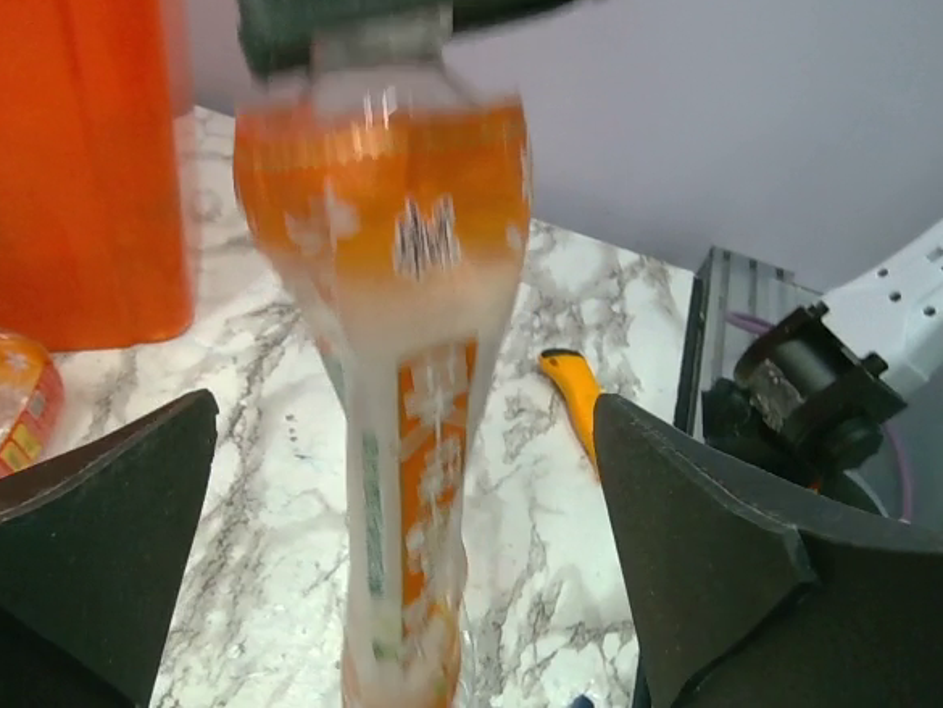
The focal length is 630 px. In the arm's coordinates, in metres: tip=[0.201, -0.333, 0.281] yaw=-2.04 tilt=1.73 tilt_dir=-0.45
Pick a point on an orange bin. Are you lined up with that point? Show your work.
Orange bin: at (52, 78)
Spot straight below the gripper: (403, 408)
Error right in the picture ≈ -0.196 m
Error up in the picture ≈ 0.245 m
Picture right, in the arm's axes = (cos(yaw), sin(yaw)) = (cos(-2.04), sin(-2.04)) = (-0.452, -0.892)
Picture up, in the arm's axes = (-sin(yaw), cos(yaw)) = (0.892, -0.452)
Move = error right · picture right + error up · picture up = -0.196 · (-0.452, -0.892) + 0.245 · (0.892, -0.452) = (0.307, 0.064) m
Target = tip + move = (0.201, -0.333) + (0.307, 0.064) = (0.508, -0.269) m
Distance to move = √(0.307² + 0.064²) = 0.314 m
Lined up (within 0.02 m)? 0.314 ≥ 0.02, so no
